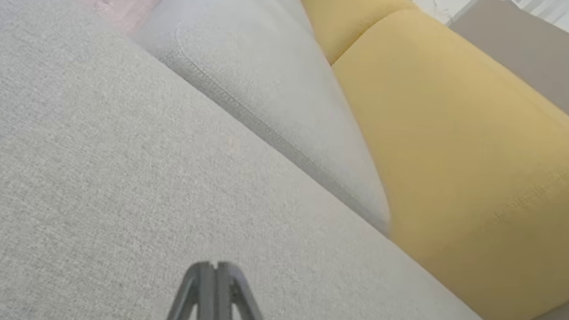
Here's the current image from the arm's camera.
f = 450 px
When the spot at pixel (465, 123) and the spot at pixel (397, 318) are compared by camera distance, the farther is the spot at pixel (465, 123).
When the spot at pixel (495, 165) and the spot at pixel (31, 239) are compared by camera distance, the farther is the spot at pixel (495, 165).
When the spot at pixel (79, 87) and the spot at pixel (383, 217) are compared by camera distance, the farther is the spot at pixel (383, 217).
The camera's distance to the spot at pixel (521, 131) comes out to 90 cm.
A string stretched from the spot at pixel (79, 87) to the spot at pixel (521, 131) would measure 81 cm.
